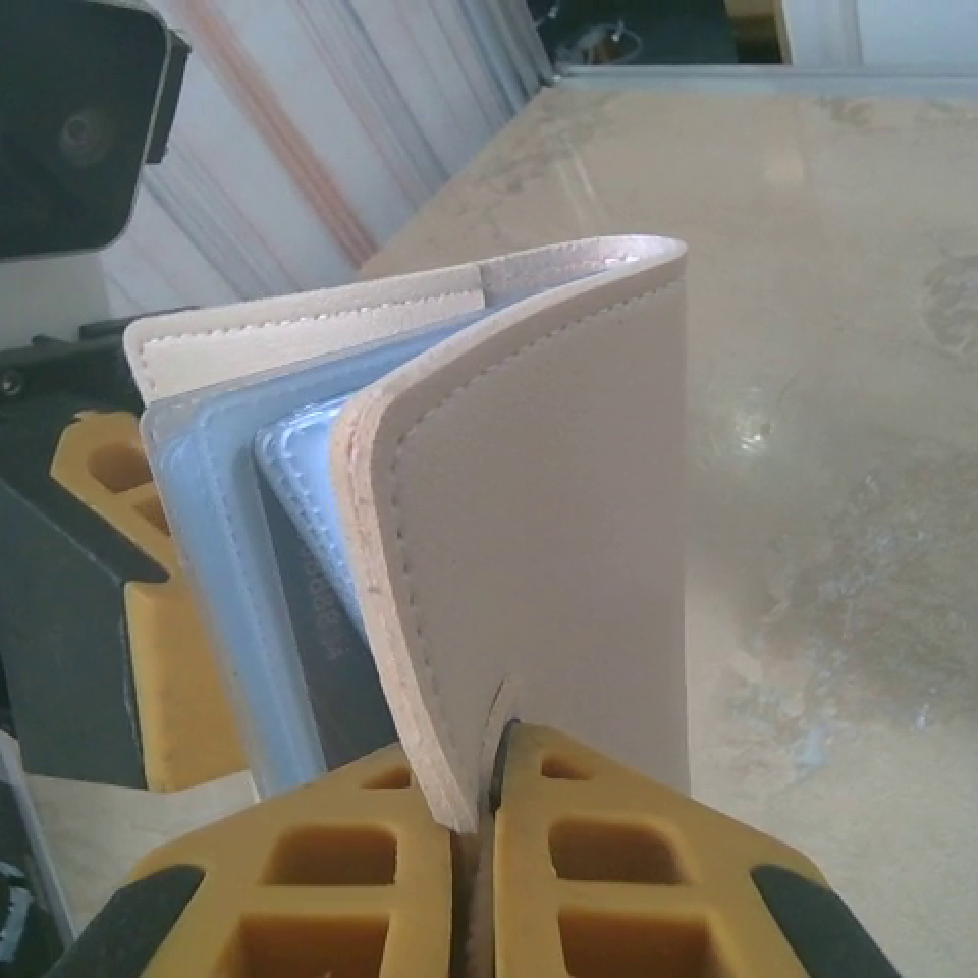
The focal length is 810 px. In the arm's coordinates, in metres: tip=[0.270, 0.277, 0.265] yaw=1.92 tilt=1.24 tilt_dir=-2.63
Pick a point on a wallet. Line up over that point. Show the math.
Wallet: at (420, 473)
Where the gripper would land: (477, 773)
Error right in the picture ≈ 0.011 m (as if seen from straight overhead; perspective puts the point's pixel left of the landing spot)
Error up in the picture ≈ 0.013 m
Picture right, in the arm's axes = (cos(yaw), sin(yaw)) = (cos(1.92), sin(1.92)) = (-0.342, 0.940)
Picture up, in the arm's axes = (-sin(yaw), cos(yaw)) = (-0.940, -0.342)
Move = error right × picture right + error up × picture up = 0.011 × (-0.342, 0.940) + 0.013 × (-0.940, -0.342) = (-0.016, 0.006) m
Target = tip + move = (0.270, 0.277) + (-0.016, 0.006) = (0.254, 0.283) m
Distance to move = √((-0.016)² + 0.006²) = 0.017 m
Lined up already (within 0.02 m)? 0.017 < 0.02, so yes
